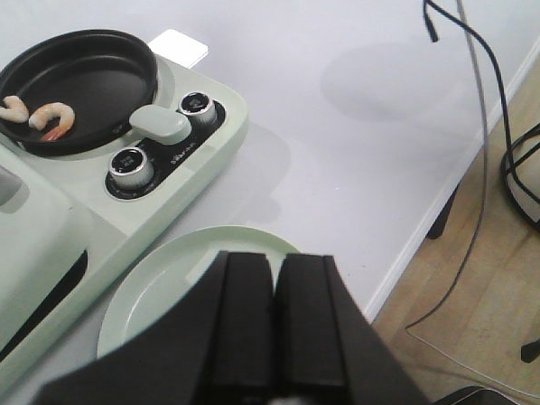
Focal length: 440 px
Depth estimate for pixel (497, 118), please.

47.7 cm

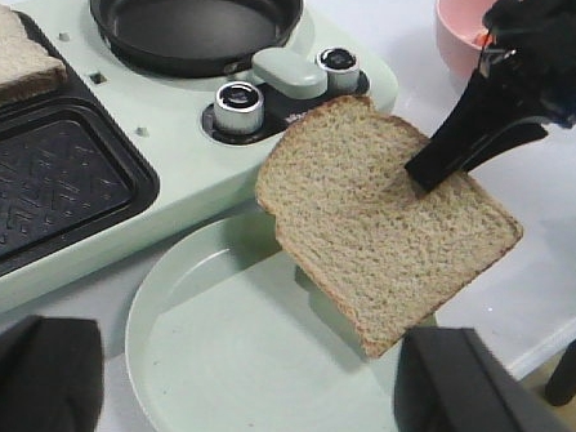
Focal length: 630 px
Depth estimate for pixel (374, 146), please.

38.7 cm

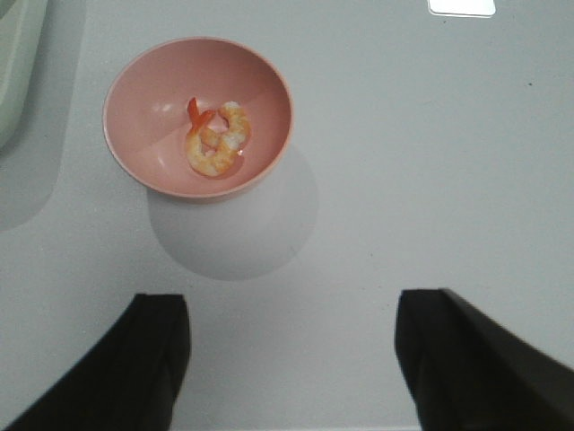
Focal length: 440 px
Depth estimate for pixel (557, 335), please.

33.6 cm

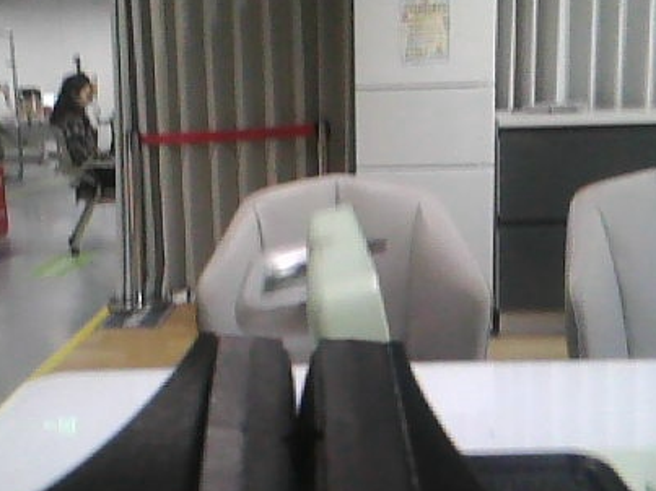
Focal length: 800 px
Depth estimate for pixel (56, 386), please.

90.6 cm

